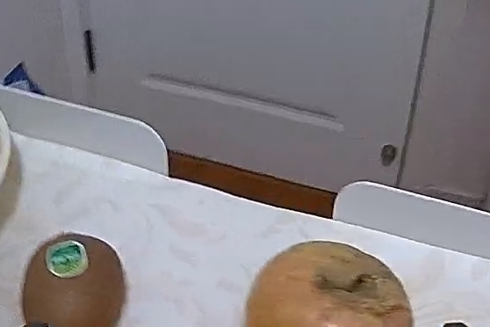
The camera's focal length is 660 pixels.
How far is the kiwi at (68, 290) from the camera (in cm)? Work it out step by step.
Actual size ≈ 4.9 cm
Edge pixels: (22, 290), (125, 290)
Size in pixels = 125 − 22 = 103 px
Depth = focal length × actual size / size in pixels = 660 × 4.9 / 103 = 31.4 cm
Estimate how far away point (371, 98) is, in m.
1.329
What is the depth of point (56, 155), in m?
0.412
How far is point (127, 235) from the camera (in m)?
0.363
